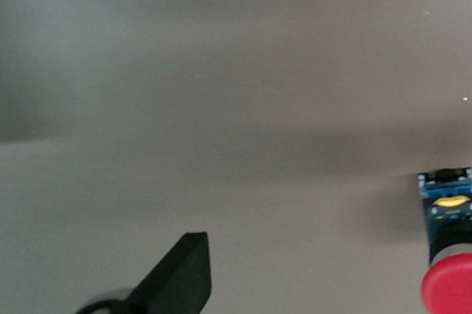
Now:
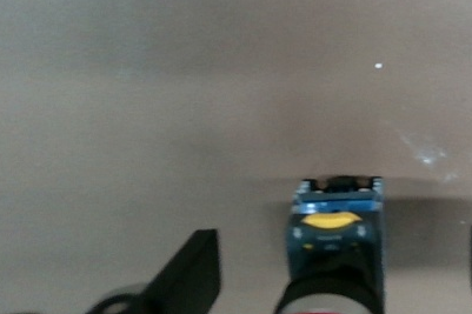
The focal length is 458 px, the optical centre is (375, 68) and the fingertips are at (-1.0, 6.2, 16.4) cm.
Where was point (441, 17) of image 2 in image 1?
out of view
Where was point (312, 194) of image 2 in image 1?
[430, 184]
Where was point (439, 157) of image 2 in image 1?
out of view
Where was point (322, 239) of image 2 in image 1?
[448, 213]
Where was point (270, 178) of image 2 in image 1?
[396, 173]
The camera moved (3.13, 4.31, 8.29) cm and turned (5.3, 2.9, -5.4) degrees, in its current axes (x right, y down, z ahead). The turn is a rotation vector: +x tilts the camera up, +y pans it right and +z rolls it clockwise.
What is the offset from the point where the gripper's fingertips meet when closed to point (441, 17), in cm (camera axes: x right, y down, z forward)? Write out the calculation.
In image 1: out of view, so can't triangulate
Depth by eye ≈ 15.3 cm
Right of the camera = (x − centre x) × depth ÷ focal length = (441 − 375) × 15.3 ÷ 458 = 2.2 cm
Down from the camera = (y − centre y) × depth ÷ focal length = (17 − 68) × 15.3 ÷ 458 = -1.7 cm
From the fingertips = (right, down, depth) − fingertips = (2.2, -1.7, 15.3) − (-1.0, 6.2, 16.4) = (3.2, -7.9, -1.1) cm
If I closed now, would that point be between the fingertips? no
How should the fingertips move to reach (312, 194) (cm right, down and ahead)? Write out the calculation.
In image 1: (430, 184)
Lens distortion: small
Without the rotation = (430, 184) rotated by (-5.3, -2.9, 5.4) degrees = (394, 233)
Parallax in x = 394 − 312 = 82 px
Pixels from centre = 394 − 375 = 19 px
Depth = (focal length × move right − pixels from centre × move ahead) ÷ parallax = (458 × 3.13 − 19 × 8.29) ÷ 82 = (1433.54 − 157.51) ÷ 82 = 1276.03 ÷ 82 = 15.6 cm
Right of the camera = (x − centre x) × depth ÷ focal length = (312 − 375) × 15.6 ÷ 458 = -2.1 cm
Down from the camera = (y − centre y) × depth ÷ focal length = (194 − 68) × 15.6 ÷ 458 = 4.3 cm
From the fingertips = (right, down, depth) − fingertips = (-2.1, 4.3, 15.6) − (-1.0, 6.2, 16.4) = (-1.1, -1.9, -0.8) cm
If I closed now, would that point be between the fingertips? no
